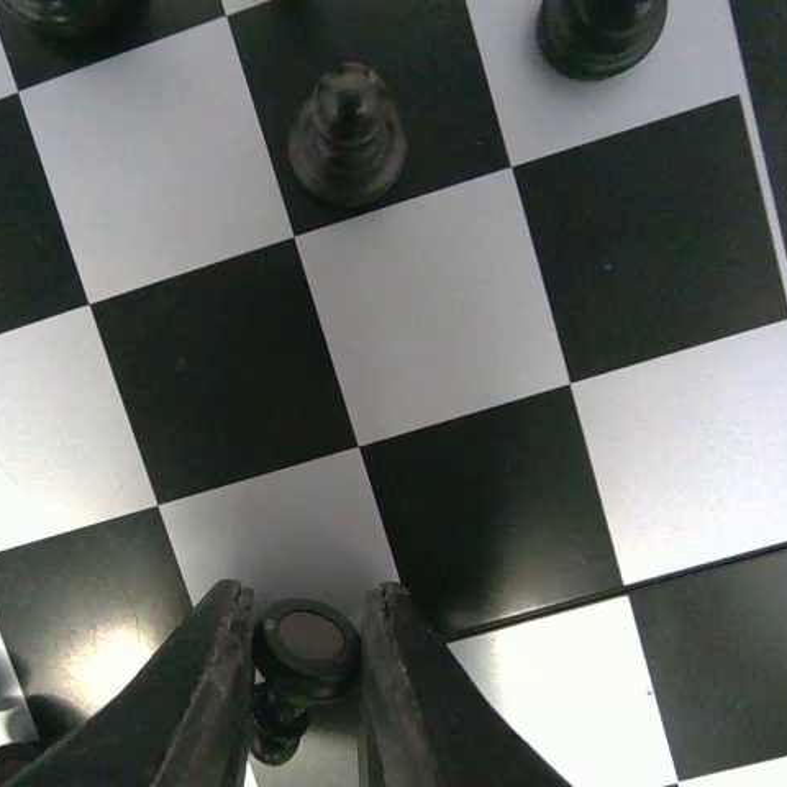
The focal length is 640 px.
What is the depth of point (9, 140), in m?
0.092
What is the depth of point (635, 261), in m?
0.089
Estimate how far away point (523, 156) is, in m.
0.088
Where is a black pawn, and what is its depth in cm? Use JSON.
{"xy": [348, 138], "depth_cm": 7.0}
